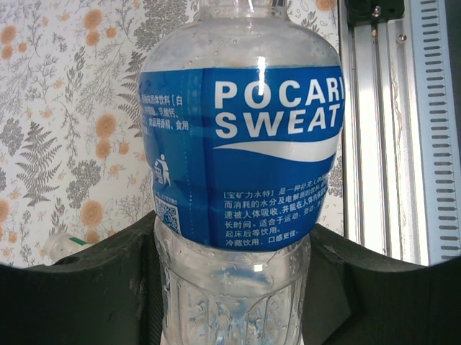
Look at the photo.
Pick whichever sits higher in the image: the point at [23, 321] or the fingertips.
the fingertips
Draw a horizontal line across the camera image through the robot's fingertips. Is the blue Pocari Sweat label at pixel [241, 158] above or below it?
above
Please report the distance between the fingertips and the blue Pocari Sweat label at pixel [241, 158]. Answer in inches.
3.4 inches
